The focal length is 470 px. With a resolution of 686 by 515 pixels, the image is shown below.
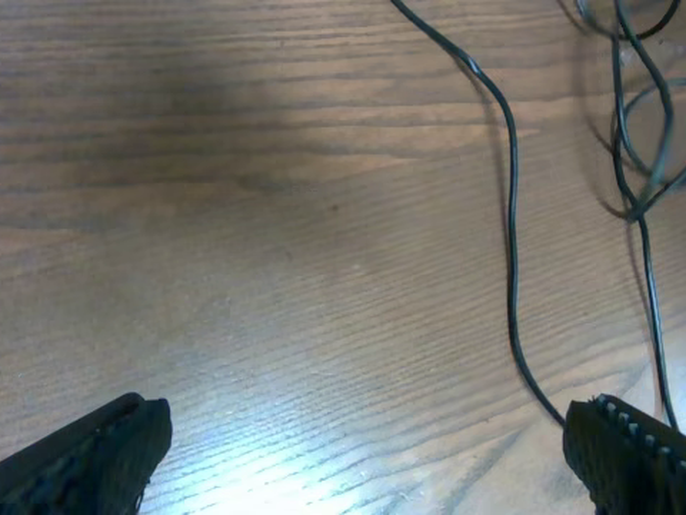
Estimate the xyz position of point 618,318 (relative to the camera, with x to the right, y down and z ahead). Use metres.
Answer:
(0.196, 0.043, 0.318)

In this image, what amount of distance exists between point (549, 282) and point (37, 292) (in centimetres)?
29.2

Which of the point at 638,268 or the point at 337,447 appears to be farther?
the point at 638,268

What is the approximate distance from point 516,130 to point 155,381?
271 millimetres

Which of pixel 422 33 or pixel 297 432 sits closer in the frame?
pixel 297 432

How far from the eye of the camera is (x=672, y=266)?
0.339m

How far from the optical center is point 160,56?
0.829 feet

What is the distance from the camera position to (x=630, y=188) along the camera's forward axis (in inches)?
13.31

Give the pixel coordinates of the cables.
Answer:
(510, 215)

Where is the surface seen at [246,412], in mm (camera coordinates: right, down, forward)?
(-49, 79, 240)

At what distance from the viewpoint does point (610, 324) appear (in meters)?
0.315

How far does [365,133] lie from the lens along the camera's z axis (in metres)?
0.280

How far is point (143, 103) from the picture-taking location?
0.809ft

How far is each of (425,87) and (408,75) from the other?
0.54 inches

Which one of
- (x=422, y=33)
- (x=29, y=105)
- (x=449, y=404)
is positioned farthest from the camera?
(x=422, y=33)

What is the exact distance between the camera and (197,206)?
9.73 inches

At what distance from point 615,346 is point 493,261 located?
0.113m

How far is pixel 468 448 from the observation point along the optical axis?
0.271 metres
